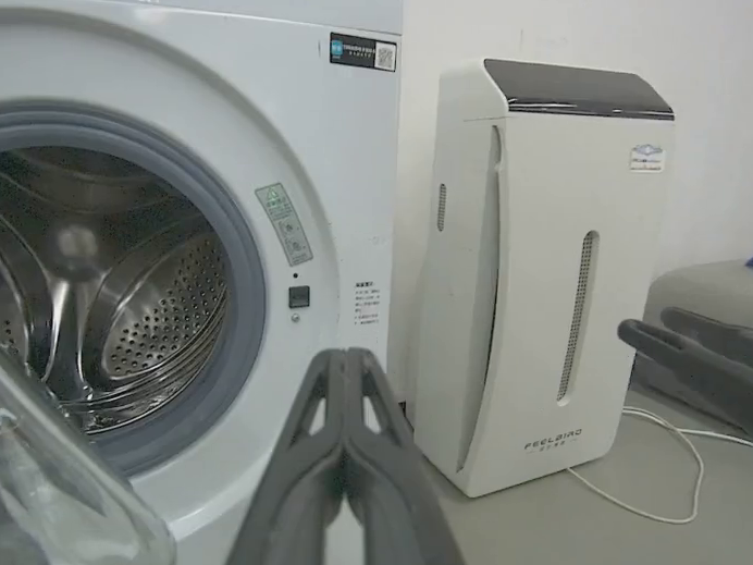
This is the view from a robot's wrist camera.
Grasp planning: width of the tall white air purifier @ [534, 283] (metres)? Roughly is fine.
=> Approximately 0.42 m
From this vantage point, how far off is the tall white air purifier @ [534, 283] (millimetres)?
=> Approximately 856 mm
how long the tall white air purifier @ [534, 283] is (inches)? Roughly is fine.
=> Approximately 29 in
